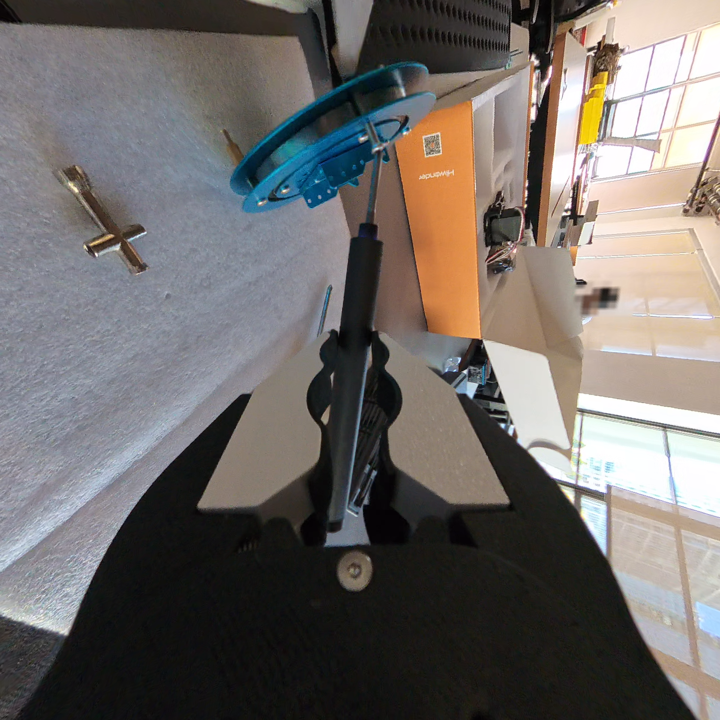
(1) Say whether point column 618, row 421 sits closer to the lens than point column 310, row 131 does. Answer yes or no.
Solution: no
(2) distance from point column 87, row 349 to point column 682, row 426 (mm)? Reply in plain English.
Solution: Around 5177 millimeters.
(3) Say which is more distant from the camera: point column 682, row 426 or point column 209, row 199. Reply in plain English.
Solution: That would be point column 682, row 426.
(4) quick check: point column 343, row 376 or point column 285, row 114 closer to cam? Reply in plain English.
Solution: Point column 343, row 376, by the look of it.
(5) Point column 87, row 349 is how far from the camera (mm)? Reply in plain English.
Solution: Around 143 millimeters.
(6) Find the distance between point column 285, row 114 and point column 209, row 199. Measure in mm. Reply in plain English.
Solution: Somewhere around 94 millimeters.
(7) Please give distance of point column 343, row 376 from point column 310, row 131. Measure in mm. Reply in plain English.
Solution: About 103 millimeters apart.
